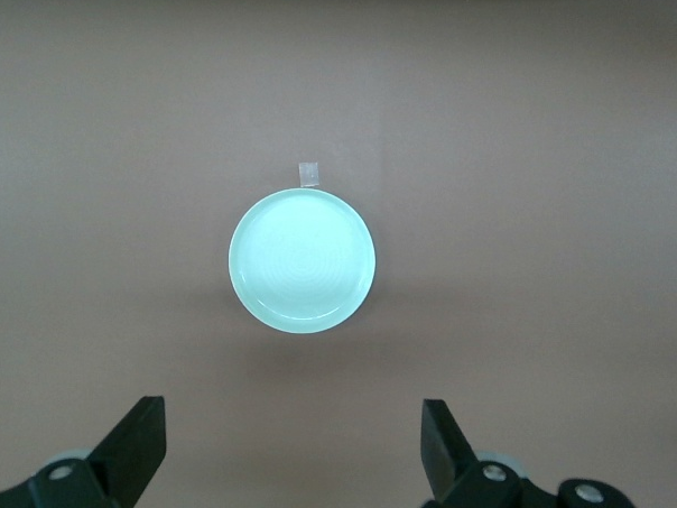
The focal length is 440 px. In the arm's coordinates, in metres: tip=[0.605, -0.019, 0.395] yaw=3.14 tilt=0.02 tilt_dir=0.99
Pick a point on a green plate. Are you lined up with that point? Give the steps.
Green plate: at (302, 255)
Spot straight below the gripper: (317, 258)
Offset right in the picture ≈ -0.020 m
Offset up in the picture ≈ 0.005 m
Picture right, in the arm's axes = (cos(yaw), sin(yaw)) = (cos(3.14), sin(3.14)) = (-1.000, 0.002)
Picture up, in the arm's axes = (-sin(yaw), cos(yaw)) = (-0.002, -1.000)
Move = offset right * picture right + offset up * picture up = -0.020 * (-1.000, 0.002) + 0.005 * (-0.002, -1.000) = (0.020, -0.005) m
New position = tip + move = (0.605, -0.019) + (0.020, -0.005) = (0.625, -0.024) m
Distance to move = sqrt(0.020^2 + (-0.005)^2) = 0.021 m
Lined up (within 0.02 m)? 0.021 >= 0.02, so no
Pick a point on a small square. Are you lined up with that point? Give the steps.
Small square: at (307, 168)
Spot straight below the gripper: (317, 258)
Offset right in the picture ≈ -0.010 m
Offset up in the picture ≈ 0.116 m
Picture right, in the arm's axes = (cos(yaw), sin(yaw)) = (cos(3.14), sin(3.14)) = (-1.000, 0.002)
Picture up, in the arm's axes = (-sin(yaw), cos(yaw)) = (-0.002, -1.000)
Move = offset right * picture right + offset up * picture up = -0.010 * (-1.000, 0.002) + 0.116 * (-0.002, -1.000) = (0.010, -0.116) m
New position = tip + move = (0.605, -0.019) + (0.010, -0.116) = (0.615, -0.135) m
Distance to move = sqrt(0.010^2 + (-0.116)^2) = 0.116 m
Lined up (within 0.02 m)? 0.116 >= 0.02, so no
